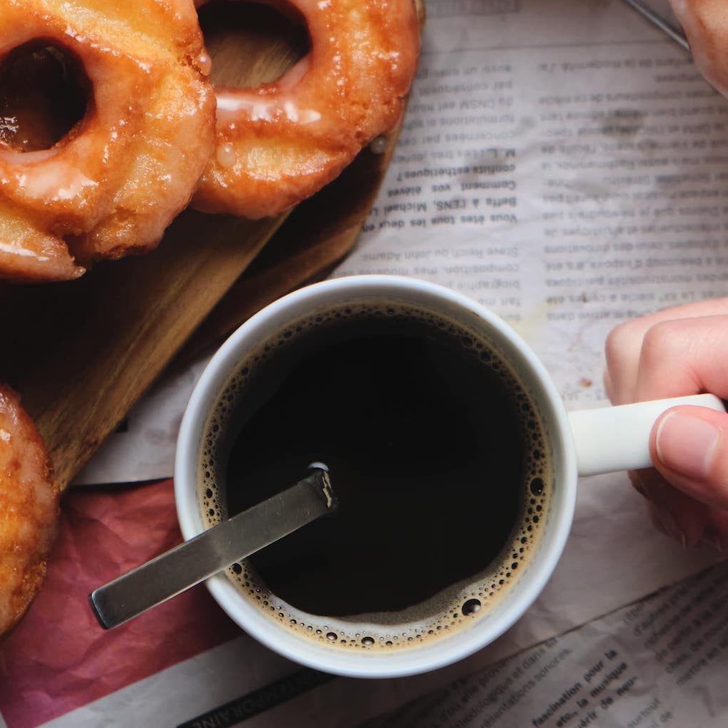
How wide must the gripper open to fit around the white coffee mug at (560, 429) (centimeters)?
8.0 centimeters

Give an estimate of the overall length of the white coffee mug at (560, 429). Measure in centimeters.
11.6 centimeters

